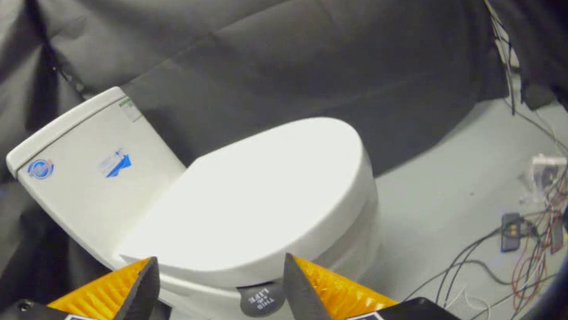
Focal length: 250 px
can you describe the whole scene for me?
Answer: a white toilet with its lid down sits on a grey floor in front of dark draped fabric. two gripper fingers with orange pads reach in from the bottom edge. on the right there's a tangle of cables and some small electronic bits on the floor.
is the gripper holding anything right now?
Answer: no, nothing between the fingers
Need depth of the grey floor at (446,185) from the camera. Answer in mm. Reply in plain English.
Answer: Along the camera's viewing axis, the grey floor at (446,185) is 488mm out.
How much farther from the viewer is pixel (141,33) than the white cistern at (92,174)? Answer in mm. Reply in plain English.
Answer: In this image, pixel (141,33) is behind the white cistern at (92,174) by roughly 118mm.
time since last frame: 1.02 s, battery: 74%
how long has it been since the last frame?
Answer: it's been 1.02 s since the last frame.
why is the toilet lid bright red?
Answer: it isn't, the lid is white
